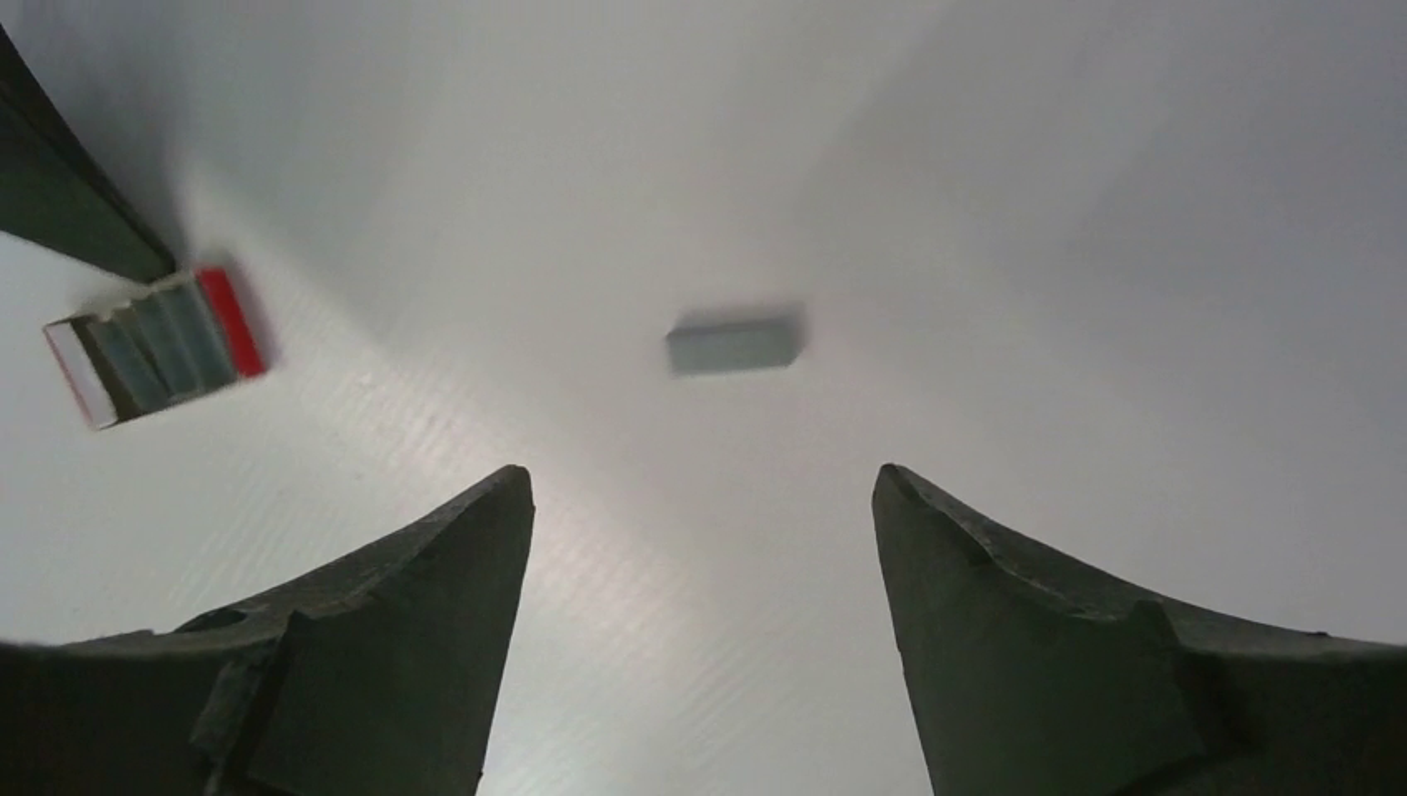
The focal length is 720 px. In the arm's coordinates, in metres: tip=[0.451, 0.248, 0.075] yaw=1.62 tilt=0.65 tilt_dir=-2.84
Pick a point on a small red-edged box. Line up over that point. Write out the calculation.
Small red-edged box: at (163, 349)
Where the gripper would land: (744, 398)
Error right in the image ~ -0.196 m
Error up in the image ~ 0.011 m
Image right, in the arm's axes = (cos(yaw), sin(yaw)) = (cos(1.62), sin(1.62)) = (-0.049, 0.999)
Image up, in the arm's axes = (-sin(yaw), cos(yaw)) = (-0.999, -0.049)
Move = error right * image right + error up * image up = -0.196 * (-0.049, 0.999) + 0.011 * (-0.999, -0.049) = (-0.001, -0.196) m
Target = tip + move = (0.451, 0.248) + (-0.001, -0.196) = (0.450, 0.052) m
Distance to move = sqrt((-0.001)**2 + (-0.196)**2) = 0.196 m
Lined up before moving (within 0.02 m)? 0.196 >= 0.02, so no
